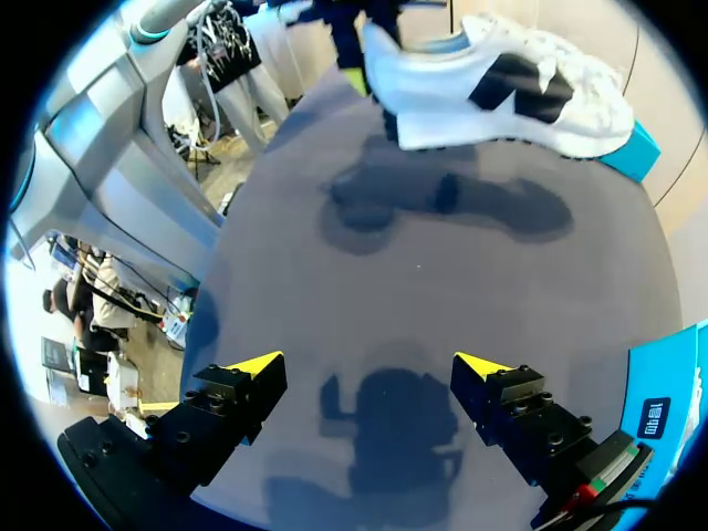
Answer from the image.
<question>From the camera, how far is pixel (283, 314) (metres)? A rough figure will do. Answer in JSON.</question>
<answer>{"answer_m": 0.25}</answer>
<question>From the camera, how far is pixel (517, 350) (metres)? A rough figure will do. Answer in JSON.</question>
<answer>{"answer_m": 0.20}</answer>
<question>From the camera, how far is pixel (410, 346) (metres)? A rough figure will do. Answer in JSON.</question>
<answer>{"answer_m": 0.22}</answer>
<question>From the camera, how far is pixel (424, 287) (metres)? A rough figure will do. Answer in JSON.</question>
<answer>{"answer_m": 0.24}</answer>
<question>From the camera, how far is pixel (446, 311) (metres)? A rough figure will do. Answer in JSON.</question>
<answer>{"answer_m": 0.23}</answer>
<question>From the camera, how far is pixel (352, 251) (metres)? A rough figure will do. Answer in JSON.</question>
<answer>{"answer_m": 0.27}</answer>
